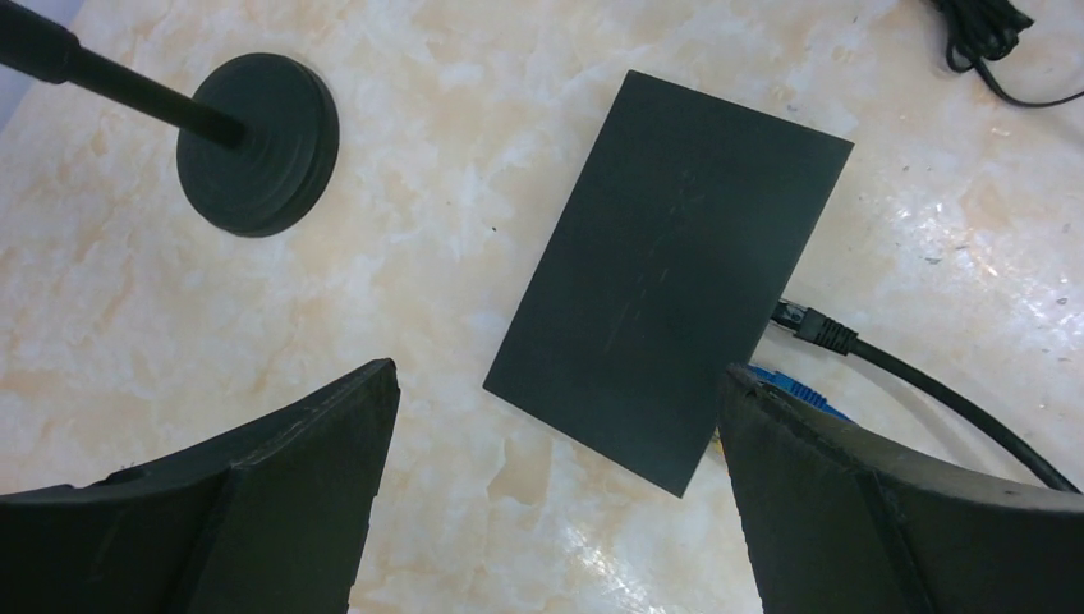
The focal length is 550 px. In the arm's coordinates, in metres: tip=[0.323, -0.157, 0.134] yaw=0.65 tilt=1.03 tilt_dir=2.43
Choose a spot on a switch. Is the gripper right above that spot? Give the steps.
Switch: pixel (664, 270)
Where the gripper would land: (621, 379)
Gap right in the image ≈ 0.019 m
Gap up in the image ≈ 0.045 m
Image right, in the arm's axes = (cos(yaw), sin(yaw)) = (cos(0.65), sin(0.65)) = (0.796, 0.605)
Image up, in the arm's axes = (-sin(yaw), cos(yaw)) = (-0.605, 0.796)
Move = gap right × image right + gap up × image up = 0.019 × (0.796, 0.605) + 0.045 × (-0.605, 0.796) = (-0.012, 0.047) m
New position = tip + move = (0.323, -0.157) + (-0.012, 0.047) = (0.311, -0.110) m
Length of the move = √((-0.012)² + 0.047²) = 0.049 m
Lined up (within 0.02 m)? 0.049 ≥ 0.02, so no
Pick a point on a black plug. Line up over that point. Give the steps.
Black plug: pixel (811, 324)
Where the gripper would land: (621, 379)
Gap right in the image ≈ 0.076 m
Gap up in the image ≈ 0.023 m
Image right, in the arm's axes = (cos(yaw), sin(yaw)) = (cos(0.65), sin(0.65)) = (0.796, 0.605)
Image up, in the arm's axes = (-sin(yaw), cos(yaw)) = (-0.605, 0.796)
Move = gap right × image right + gap up × image up = 0.076 × (0.796, 0.605) + 0.023 × (-0.605, 0.796) = (0.047, 0.064) m
New position = tip + move = (0.323, -0.157) + (0.047, 0.064) = (0.370, -0.093) m
Length of the move = √(0.047² + 0.064²) = 0.079 m
Lined up before the move (within 0.02 m)? 0.079 ≥ 0.02, so no
